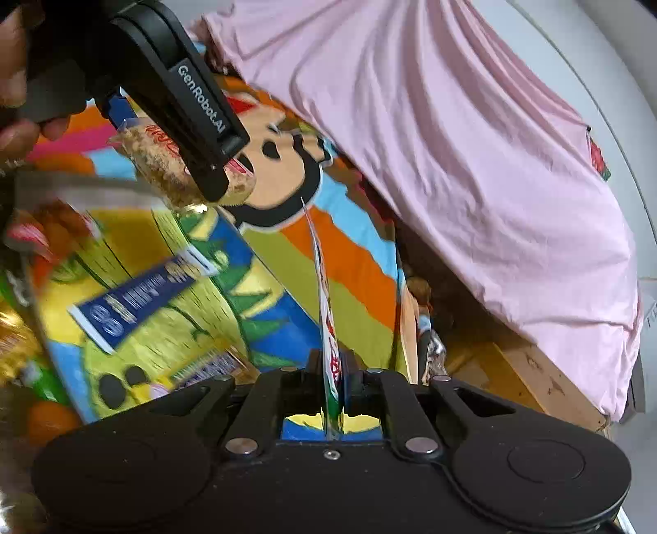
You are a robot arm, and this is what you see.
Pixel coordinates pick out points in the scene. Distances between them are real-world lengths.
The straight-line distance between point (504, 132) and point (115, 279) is 31 in.
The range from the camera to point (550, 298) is 21 in.
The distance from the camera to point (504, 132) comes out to 23 in.
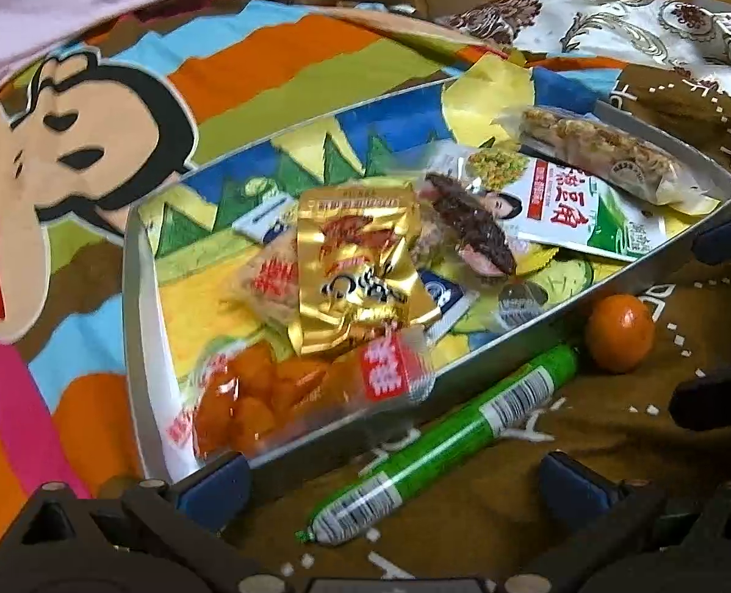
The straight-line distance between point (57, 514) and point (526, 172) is 11 in.
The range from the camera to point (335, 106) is 16 in.
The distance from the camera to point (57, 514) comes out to 3 in.
